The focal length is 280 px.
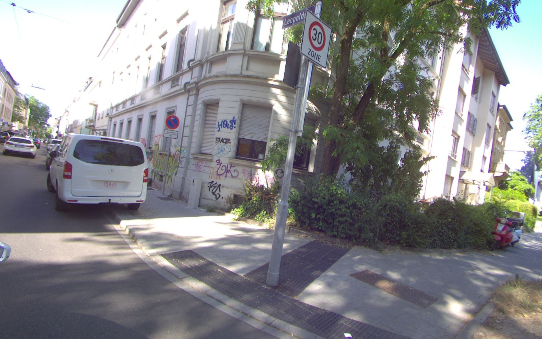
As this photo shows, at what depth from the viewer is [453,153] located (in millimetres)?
19145

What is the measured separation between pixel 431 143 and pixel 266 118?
13.4 metres

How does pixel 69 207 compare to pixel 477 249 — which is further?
pixel 477 249

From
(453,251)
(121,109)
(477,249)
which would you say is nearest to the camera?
(453,251)

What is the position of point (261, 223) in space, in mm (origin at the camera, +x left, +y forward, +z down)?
(299, 7792, 1237)

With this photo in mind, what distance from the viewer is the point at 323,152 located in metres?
8.45

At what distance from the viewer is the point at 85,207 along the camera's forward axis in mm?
7754

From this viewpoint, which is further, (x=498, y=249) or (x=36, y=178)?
(x=36, y=178)

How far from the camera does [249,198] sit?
805 centimetres

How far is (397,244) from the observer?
7.35 metres

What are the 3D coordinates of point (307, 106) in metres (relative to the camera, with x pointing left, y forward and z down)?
(-0.50, 4.00, -0.98)

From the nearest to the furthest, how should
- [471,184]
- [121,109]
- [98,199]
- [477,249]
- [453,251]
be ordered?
[98,199]
[453,251]
[477,249]
[121,109]
[471,184]

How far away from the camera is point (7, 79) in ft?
197

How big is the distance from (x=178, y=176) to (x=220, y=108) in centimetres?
340

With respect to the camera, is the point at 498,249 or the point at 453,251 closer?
the point at 453,251

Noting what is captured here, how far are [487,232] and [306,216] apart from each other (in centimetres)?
673

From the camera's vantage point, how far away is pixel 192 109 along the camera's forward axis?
1077cm

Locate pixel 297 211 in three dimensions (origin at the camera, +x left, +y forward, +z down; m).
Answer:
(-0.66, 7.40, 0.89)

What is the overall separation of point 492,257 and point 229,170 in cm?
862

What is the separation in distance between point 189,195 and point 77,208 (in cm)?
310

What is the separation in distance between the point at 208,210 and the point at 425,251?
640 cm

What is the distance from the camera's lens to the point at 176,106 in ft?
40.3

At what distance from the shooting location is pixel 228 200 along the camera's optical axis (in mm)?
9056
